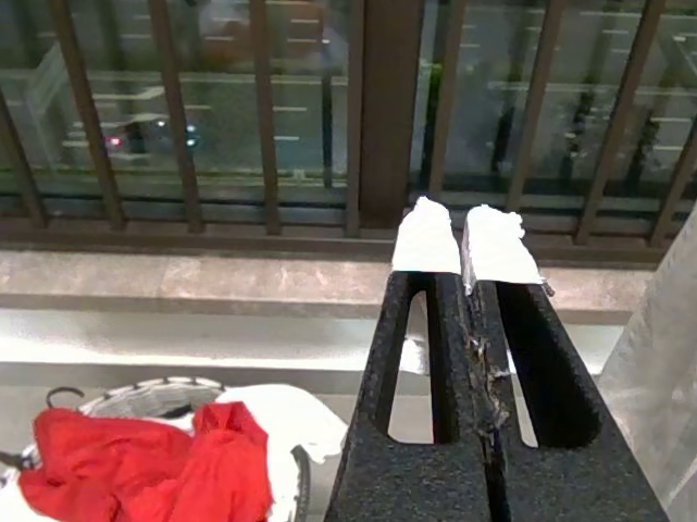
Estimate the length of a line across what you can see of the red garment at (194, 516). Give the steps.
Physical size ~ 23.7 cm
Endpoints: (62, 521), (267, 514)
Apparent size = sqrt((267 - 62)**2 + (521 - 514)**2) = 205 px
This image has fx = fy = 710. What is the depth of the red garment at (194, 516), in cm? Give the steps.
Depth = focal length * physical size / apparent size = 710 * 23.7 / 205 = 82.1 cm
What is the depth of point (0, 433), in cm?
122.6
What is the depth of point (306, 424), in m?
0.881
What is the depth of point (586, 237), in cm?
117.0
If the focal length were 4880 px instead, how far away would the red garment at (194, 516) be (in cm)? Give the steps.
Depth = focal length * physical size / apparent size = 4880 * 23.7 / 205 = 564.2 cm
